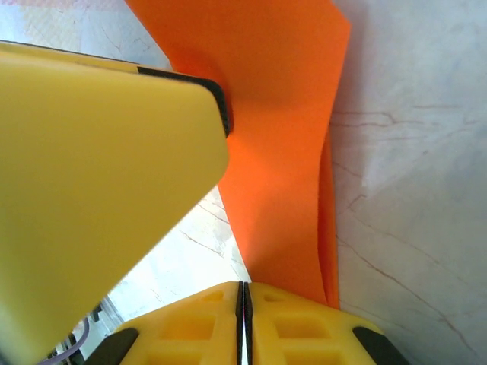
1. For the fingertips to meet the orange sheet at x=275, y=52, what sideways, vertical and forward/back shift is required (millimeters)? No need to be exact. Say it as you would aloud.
Right six millimetres, up seventy millimetres and back one millimetre
